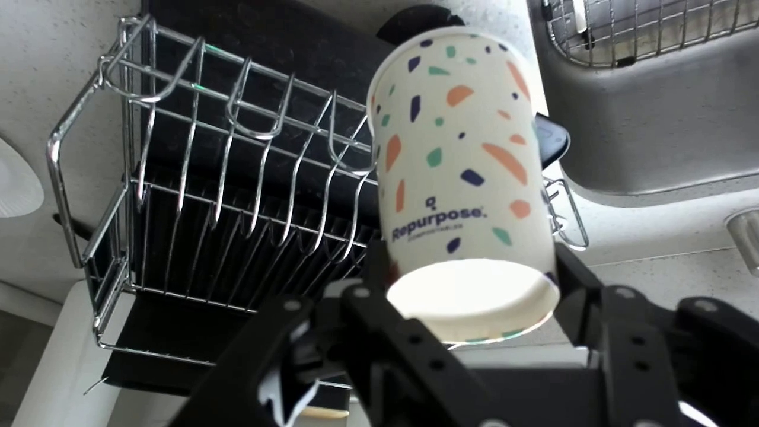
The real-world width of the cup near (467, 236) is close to 0.06 m.
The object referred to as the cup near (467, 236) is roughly 0.12 m long.
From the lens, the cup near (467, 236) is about 0.13 m away.
